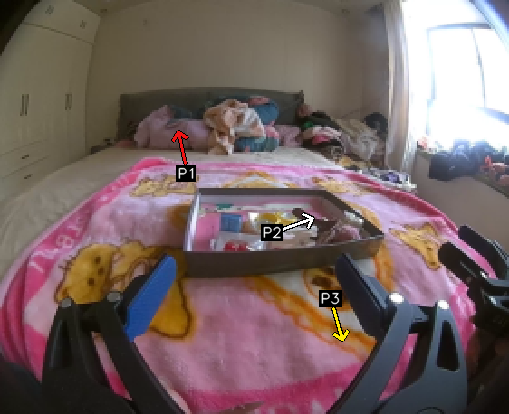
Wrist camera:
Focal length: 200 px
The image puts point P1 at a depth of 1.25 m.
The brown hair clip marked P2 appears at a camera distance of 0.33 m.
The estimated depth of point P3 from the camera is 0.15 m.
